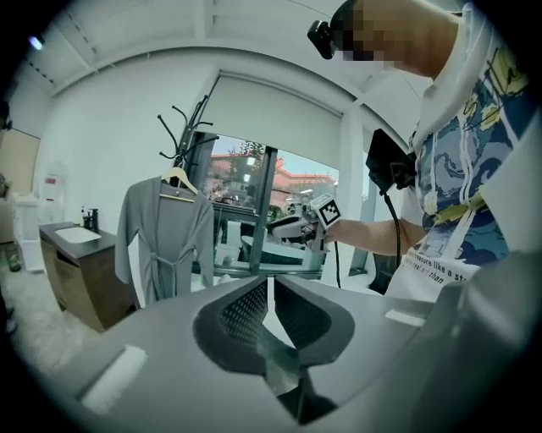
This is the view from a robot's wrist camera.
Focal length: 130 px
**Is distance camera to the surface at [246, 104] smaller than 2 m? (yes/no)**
Yes

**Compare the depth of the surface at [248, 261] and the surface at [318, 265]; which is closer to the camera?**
The surface at [248, 261]

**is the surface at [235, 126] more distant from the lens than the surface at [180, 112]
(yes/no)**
Yes

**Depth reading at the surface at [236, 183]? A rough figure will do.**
1.14 m

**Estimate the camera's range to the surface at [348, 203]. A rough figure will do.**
1.14 m

